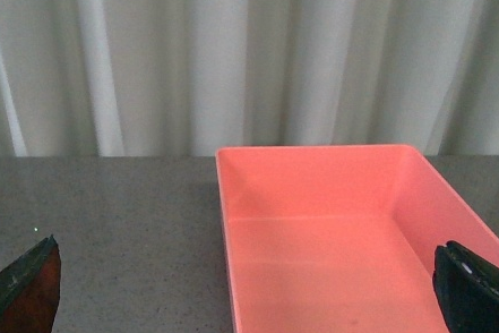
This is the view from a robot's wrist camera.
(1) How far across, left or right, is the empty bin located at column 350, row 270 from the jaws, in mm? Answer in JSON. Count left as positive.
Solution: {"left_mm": -154}
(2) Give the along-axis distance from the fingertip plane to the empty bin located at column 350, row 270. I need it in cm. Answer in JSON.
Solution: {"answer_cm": 29.1}
